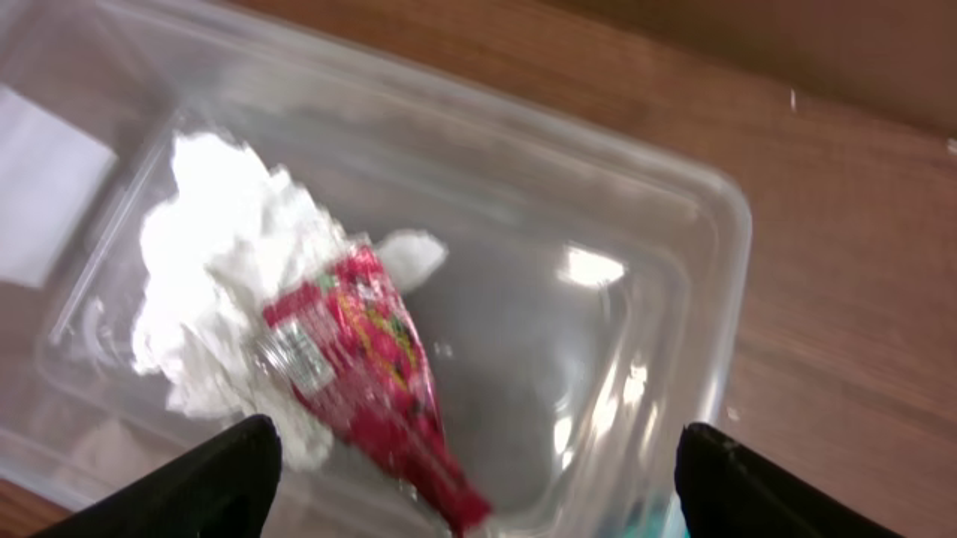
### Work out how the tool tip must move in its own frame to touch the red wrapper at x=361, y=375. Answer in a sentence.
In the end effector's own frame, reaching the red wrapper at x=361, y=375 takes a move of 51 millimeters to the left, 61 millimeters down and 98 millimeters forward.

